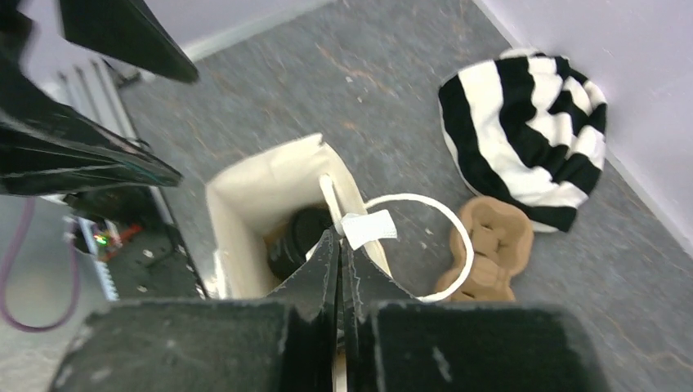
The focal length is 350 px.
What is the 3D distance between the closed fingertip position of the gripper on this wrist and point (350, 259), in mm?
42

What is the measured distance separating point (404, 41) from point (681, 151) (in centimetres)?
48.7

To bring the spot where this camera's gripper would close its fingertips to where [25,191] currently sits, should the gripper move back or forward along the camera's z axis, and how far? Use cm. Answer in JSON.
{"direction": "forward", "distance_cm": 2.4}

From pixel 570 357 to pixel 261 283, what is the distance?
390 mm

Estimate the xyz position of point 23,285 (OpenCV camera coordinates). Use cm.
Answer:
(-49.0, 13.4, 53.4)

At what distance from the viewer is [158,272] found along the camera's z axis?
21.45 inches

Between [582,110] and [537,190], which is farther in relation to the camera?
[582,110]

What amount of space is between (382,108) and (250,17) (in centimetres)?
32.9

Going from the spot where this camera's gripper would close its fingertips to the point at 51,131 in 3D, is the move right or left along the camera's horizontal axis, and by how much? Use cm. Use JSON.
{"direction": "left", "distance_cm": 11.6}

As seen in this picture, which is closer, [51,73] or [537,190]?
[537,190]

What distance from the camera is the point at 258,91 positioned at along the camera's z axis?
64.9 centimetres

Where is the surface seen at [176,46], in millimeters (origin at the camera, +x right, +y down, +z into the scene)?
(-107, -96, 223)

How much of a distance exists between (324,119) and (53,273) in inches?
19.57

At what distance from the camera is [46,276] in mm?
540

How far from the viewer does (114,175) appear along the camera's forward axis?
18.6 cm

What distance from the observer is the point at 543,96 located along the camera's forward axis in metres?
0.559

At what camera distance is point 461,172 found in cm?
58.0

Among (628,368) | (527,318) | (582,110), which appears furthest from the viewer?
(582,110)

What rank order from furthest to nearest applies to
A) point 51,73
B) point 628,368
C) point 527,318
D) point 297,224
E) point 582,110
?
point 51,73, point 582,110, point 628,368, point 297,224, point 527,318

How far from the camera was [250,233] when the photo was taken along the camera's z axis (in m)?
0.434

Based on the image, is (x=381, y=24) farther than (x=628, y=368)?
Yes

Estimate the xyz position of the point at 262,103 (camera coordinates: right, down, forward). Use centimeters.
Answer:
(-14.9, -17.1, 64.1)

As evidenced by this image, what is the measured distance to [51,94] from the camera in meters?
0.637

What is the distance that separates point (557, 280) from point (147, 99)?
768 millimetres

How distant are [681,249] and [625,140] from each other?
198 millimetres

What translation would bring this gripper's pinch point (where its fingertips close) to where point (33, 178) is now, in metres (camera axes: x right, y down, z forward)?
(-0.149, -0.026, 0.020)

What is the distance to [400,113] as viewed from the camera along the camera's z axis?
63.9 cm
